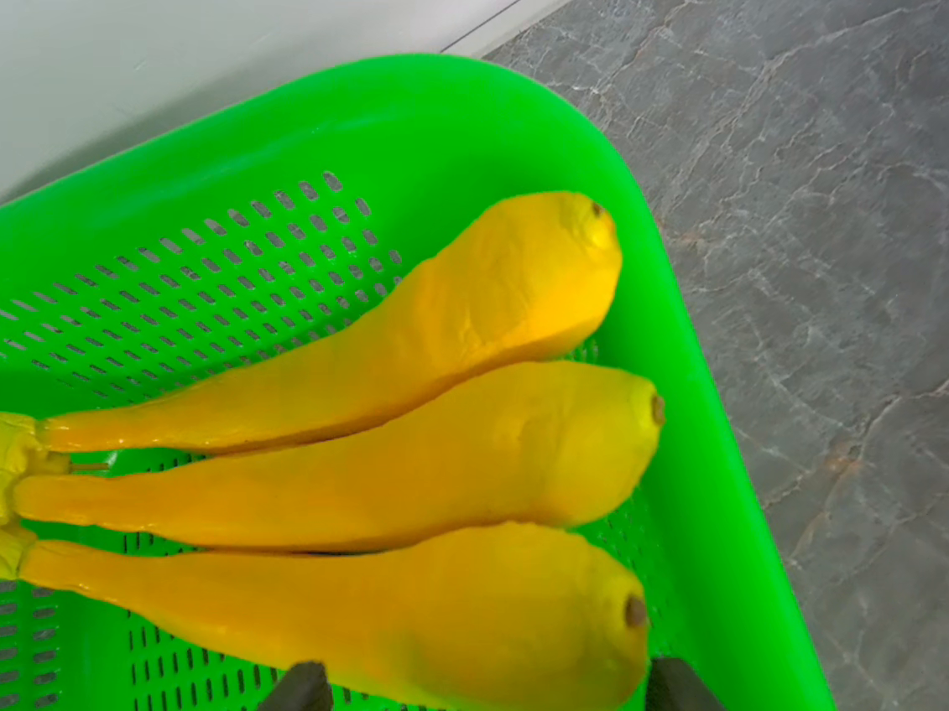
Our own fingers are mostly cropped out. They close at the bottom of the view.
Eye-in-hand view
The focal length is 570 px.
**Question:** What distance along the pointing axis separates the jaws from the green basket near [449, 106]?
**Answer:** ~0.080m.

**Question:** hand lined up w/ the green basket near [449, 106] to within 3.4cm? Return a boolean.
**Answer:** False

